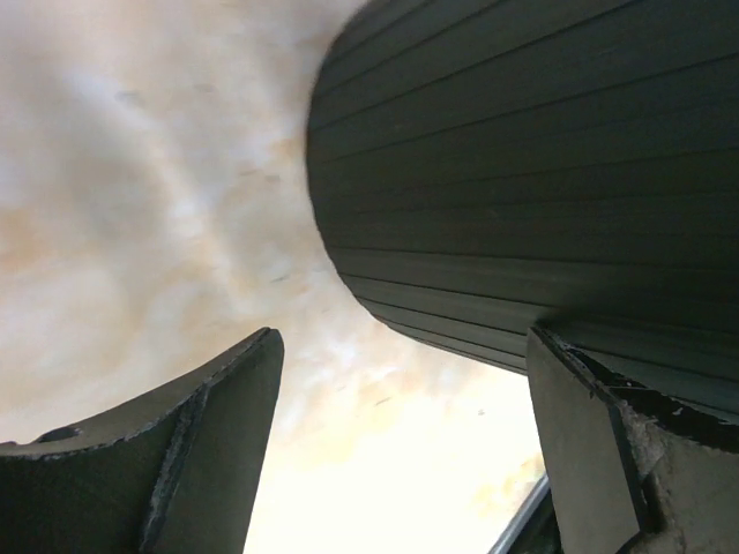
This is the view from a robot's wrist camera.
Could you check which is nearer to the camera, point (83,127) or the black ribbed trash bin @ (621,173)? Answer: The black ribbed trash bin @ (621,173)
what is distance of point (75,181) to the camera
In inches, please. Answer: 6.4 in
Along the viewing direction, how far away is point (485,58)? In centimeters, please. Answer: 12.4 cm
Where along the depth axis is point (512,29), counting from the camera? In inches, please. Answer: 4.6 in
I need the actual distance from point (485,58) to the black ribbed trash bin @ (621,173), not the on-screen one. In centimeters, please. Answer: 4.6 cm
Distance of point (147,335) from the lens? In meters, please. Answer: 0.177 m
